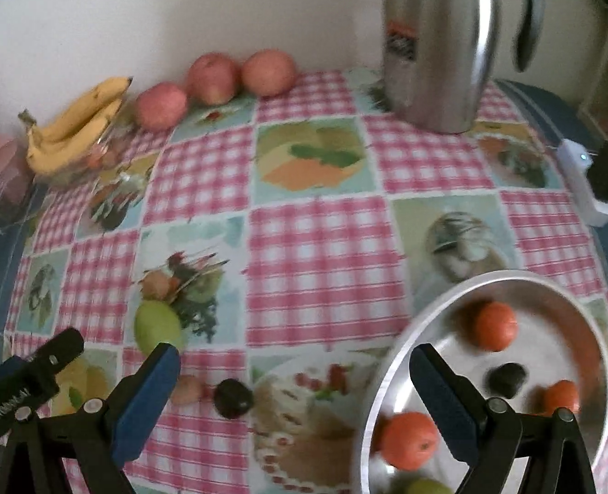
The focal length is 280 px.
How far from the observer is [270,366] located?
0.620 feet

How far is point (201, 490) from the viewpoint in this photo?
5.68 inches

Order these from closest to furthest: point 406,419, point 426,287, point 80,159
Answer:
1. point 406,419
2. point 426,287
3. point 80,159

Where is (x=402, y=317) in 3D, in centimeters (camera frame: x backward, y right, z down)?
(-19.4, 7.3, 5.1)

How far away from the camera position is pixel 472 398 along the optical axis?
0.218ft

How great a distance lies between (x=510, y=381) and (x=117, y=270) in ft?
1.18

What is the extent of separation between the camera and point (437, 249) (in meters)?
0.21

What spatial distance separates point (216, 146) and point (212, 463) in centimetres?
31.4

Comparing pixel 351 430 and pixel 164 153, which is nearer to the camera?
pixel 351 430

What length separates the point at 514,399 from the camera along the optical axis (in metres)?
0.15

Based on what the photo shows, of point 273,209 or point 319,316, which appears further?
point 273,209

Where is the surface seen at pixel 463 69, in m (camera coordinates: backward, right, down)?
(-0.207, 0.159, -0.179)

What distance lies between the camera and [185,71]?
34.1 centimetres

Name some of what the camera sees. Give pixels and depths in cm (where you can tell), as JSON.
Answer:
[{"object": "small pinkish fruit", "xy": [188, 390], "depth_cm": 16.8}, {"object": "steel thermos jug", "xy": [442, 37]}, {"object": "metal bowl", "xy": [391, 364], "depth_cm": 15.1}, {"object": "dark plum", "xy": [505, 378], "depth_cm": 14.4}]

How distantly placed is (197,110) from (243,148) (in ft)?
0.47

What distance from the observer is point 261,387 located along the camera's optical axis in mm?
183

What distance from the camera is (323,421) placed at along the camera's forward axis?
0.548ft

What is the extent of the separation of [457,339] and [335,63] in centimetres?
39.0
